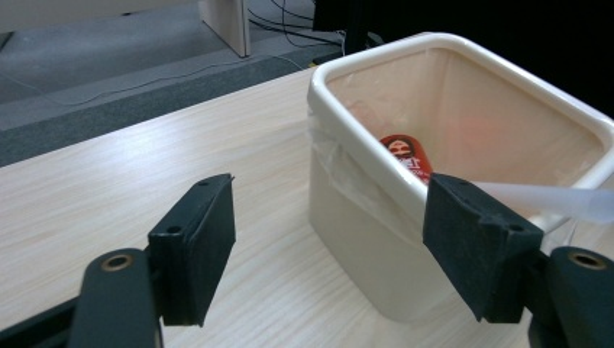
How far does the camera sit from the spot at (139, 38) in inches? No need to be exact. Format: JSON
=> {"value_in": 71}
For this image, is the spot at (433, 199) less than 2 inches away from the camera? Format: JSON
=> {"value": false}
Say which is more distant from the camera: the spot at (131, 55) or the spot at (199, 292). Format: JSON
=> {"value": "spot at (131, 55)"}
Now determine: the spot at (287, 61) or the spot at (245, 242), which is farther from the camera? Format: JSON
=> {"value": "spot at (287, 61)"}
